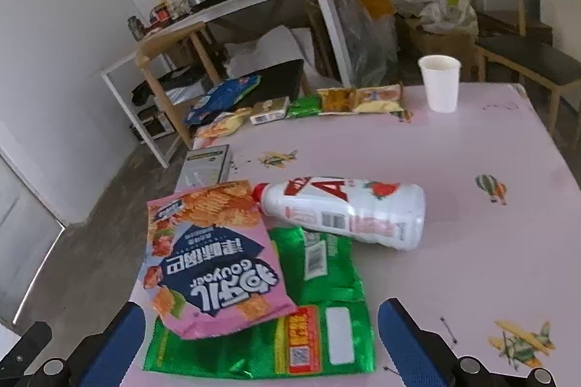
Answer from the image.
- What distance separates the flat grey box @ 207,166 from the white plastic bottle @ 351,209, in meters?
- around 0.272 meters
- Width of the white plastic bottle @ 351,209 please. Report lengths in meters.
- around 0.056 meters
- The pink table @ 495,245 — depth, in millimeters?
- around 228 millimeters
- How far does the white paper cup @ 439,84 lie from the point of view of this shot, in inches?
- around 13.9 inches
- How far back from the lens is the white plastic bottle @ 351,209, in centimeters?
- around 26.0 centimeters
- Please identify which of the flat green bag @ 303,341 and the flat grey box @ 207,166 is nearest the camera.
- the flat green bag
